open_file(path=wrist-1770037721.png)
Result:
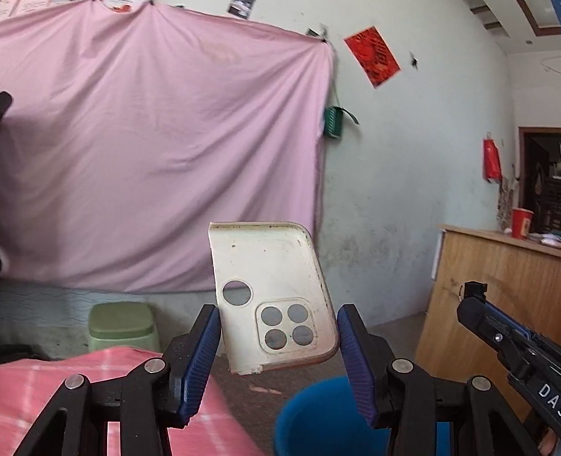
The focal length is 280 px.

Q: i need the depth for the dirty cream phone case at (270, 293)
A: 12.4 centimetres
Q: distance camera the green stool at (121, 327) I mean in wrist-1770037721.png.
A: 74.6 centimetres
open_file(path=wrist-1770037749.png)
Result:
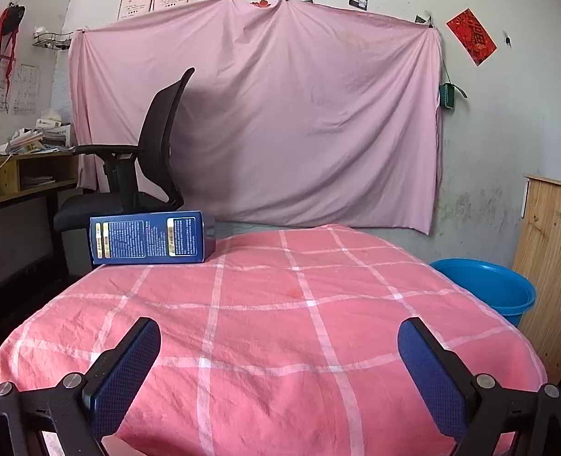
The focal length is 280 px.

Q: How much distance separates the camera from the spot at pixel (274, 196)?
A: 129.5 centimetres
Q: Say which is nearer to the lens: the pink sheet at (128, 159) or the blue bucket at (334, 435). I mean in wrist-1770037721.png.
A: the blue bucket
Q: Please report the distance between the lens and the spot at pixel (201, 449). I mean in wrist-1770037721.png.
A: 19.0 centimetres
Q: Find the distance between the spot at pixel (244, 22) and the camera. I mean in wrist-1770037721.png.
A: 97.1 centimetres
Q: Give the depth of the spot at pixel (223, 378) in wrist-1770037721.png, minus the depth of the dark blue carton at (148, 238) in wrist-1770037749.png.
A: 63.8 centimetres
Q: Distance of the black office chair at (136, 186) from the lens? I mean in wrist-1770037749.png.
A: 77.1 centimetres
